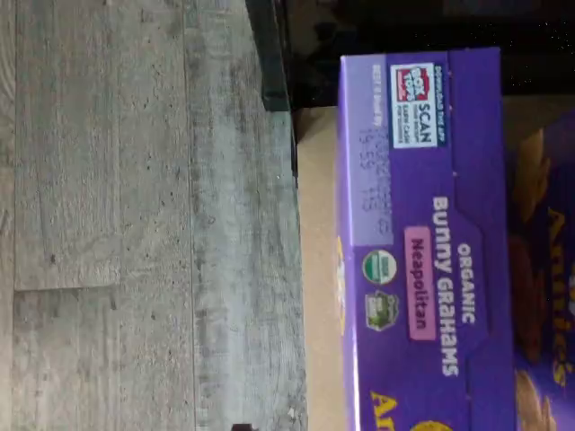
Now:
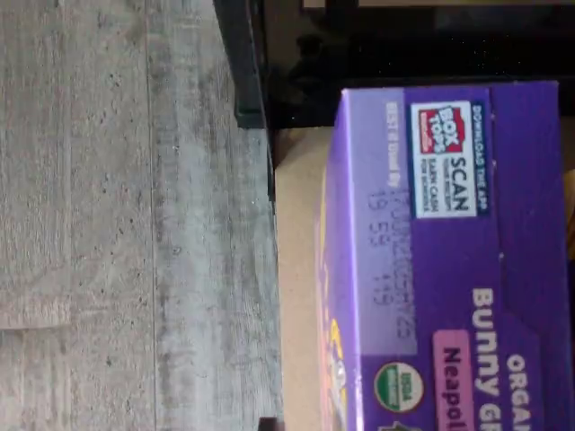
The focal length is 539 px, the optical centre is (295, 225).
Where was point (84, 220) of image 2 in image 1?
[130, 193]
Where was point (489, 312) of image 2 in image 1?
[445, 214]
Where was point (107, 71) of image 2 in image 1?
[149, 62]
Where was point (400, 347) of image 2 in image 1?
[381, 240]
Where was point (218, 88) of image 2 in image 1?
[247, 76]
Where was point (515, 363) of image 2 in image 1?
[463, 249]
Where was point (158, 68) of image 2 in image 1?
[194, 59]
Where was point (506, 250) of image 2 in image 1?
[458, 170]
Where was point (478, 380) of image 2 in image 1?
[436, 261]
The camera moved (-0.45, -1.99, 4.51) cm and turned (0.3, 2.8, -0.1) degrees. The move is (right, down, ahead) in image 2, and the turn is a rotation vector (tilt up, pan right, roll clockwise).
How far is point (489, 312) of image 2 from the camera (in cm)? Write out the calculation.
Same point in image 1: (445, 214)
Lens distortion: small
Corrected for the turn = (445, 214) rotated by (-0.3, -2.8, 0.1) degrees = (417, 217)
Disparity in y = 217 - 312 = -95 px
Pixels from centre = 217 - 225 = -8 px
Depth = (focal length * move down - pixels from centre * move ahead) / disparity = (539 * (-1.99) - (-8) * 4.51) / (-95) = (-1072.61 - (-36.08)) / (-95) = -1036.53 / (-95) = 10.9 cm
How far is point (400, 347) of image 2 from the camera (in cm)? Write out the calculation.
Same point in image 1: (381, 240)
Lens distortion: small
Corrected for the turn = (381, 240) rotated by (-0.3, -2.8, 0.1) degrees = (354, 243)
Disparity in y = 243 - 347 = -104 px
Pixels from centre = 243 - 225 = 18 px
Depth = (focal length * move down - pixels from centre * move ahead) / disparity = (539 * (-1.99) - 18 * 4.51) / (-104) = (-1072.61 - 81.18) / (-104) = -1153.79 / (-104) = 11.1 cm
